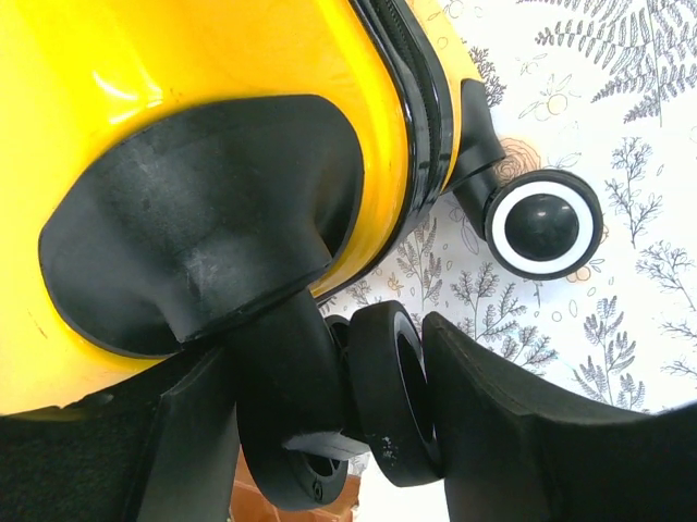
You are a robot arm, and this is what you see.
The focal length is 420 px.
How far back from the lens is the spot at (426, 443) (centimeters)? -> ~11.2 centimeters
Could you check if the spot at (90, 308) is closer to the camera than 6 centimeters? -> no
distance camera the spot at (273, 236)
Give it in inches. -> ~3.9 inches
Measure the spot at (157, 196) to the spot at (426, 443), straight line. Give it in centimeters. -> ~9.0 centimeters
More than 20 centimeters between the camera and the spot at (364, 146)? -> no
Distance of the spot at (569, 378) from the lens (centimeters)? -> ~27.0 centimeters
